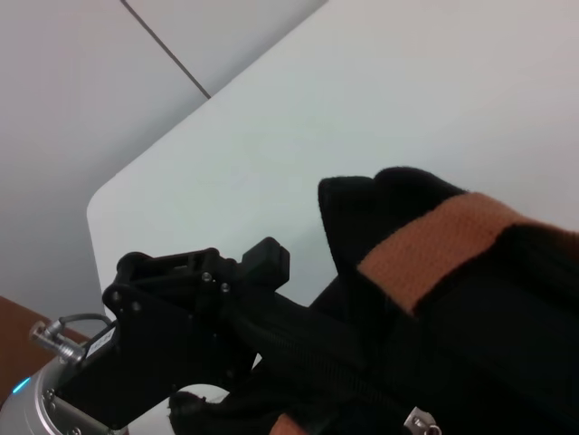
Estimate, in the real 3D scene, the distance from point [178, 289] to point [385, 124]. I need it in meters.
0.291 meters
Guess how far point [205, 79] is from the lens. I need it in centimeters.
62.7 centimeters
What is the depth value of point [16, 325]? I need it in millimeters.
1083 millimeters
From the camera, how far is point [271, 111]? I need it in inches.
21.8 inches
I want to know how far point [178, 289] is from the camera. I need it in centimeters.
22.6 centimeters
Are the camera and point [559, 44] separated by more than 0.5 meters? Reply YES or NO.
NO
